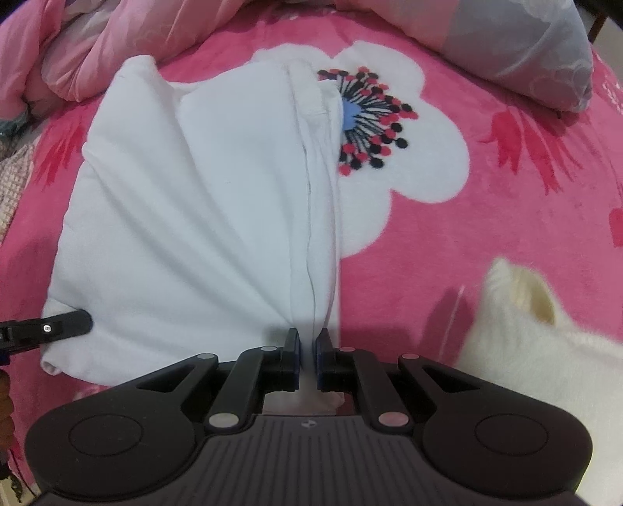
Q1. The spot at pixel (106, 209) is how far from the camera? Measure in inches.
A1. 5.8

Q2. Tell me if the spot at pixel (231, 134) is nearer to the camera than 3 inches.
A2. No

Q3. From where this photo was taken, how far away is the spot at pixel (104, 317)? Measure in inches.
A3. 6.2

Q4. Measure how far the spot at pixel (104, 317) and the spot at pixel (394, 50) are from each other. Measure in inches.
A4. 14.3

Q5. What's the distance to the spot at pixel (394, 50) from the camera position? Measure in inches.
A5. 9.6

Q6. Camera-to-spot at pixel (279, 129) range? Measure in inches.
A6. 6.4

